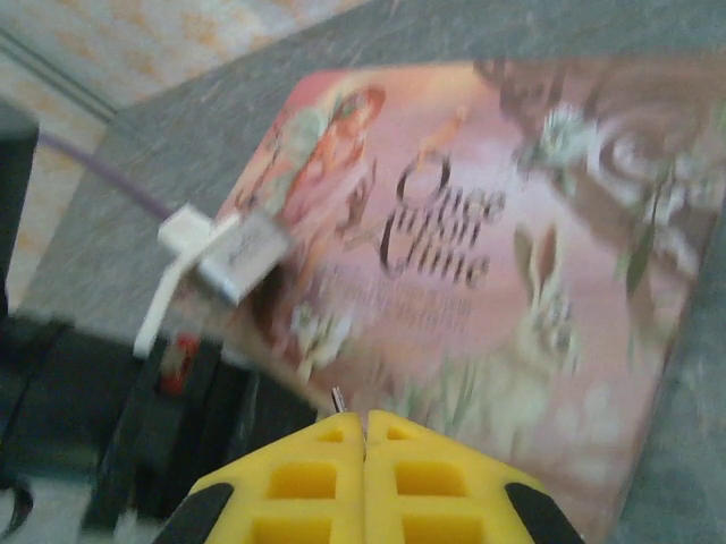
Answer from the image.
Which of the point at (649,257) and the point at (295,296) is at the greater distance from the camera? Answer in JSON.
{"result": "point at (295,296)"}

Looking at this photo, is the point at (575,255) or the point at (652,447) farther from where the picture was taken? Answer in JSON.
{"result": "point at (652,447)"}

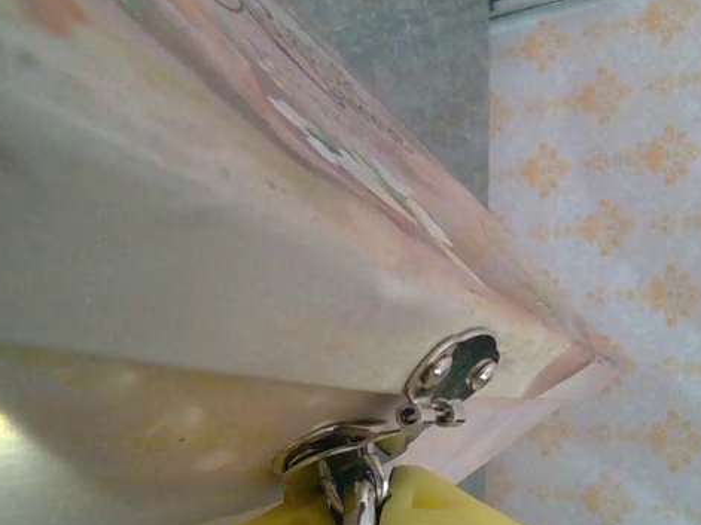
Which of the point at (357,3) and the point at (683,34) is at the greater distance from the camera? Answer in JSON.
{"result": "point at (683,34)"}

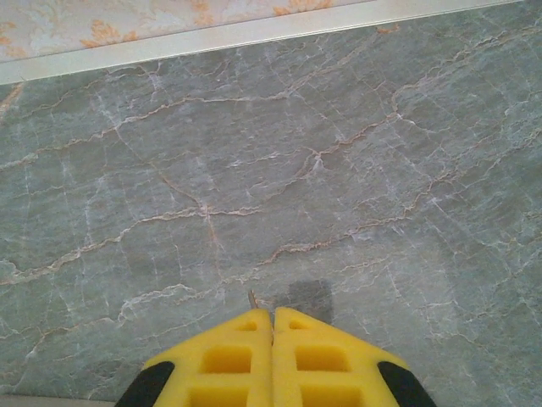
Which of the point at (329,300) and the point at (246,94) is at the greater distance from the camera? Answer in JSON.
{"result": "point at (246,94)"}

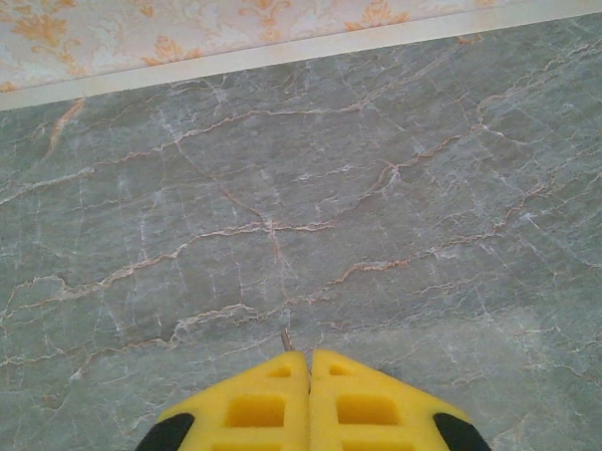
Which of the point at (406,200) and the point at (8,42) is at the greater distance from the camera? Answer in JSON.
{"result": "point at (8,42)"}

